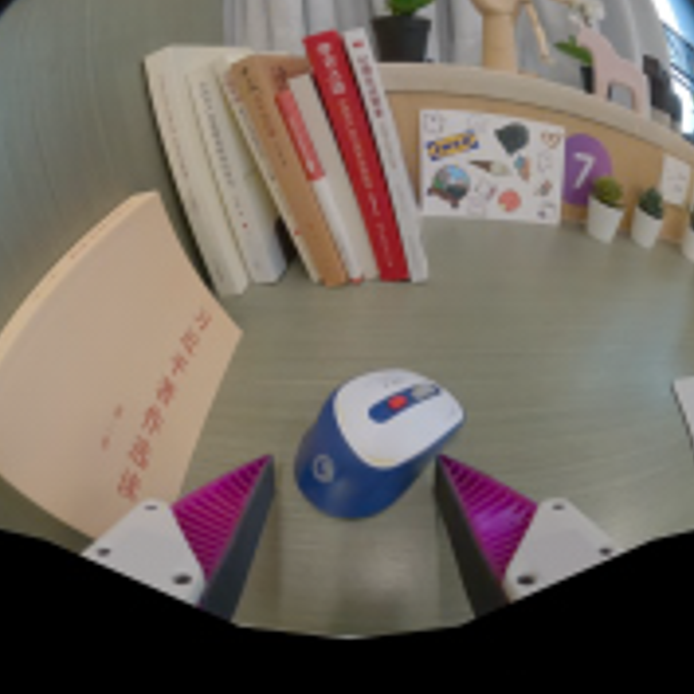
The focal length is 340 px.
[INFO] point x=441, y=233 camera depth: 0.399 metres.
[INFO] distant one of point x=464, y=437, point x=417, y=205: Point x=417, y=205.
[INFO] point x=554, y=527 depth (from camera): 0.079 metres.
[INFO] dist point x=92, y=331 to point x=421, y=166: 0.407 metres.
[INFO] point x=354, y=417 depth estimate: 0.184 metres.
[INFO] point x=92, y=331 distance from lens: 0.153 metres.
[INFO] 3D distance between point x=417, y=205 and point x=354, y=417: 0.347 metres.
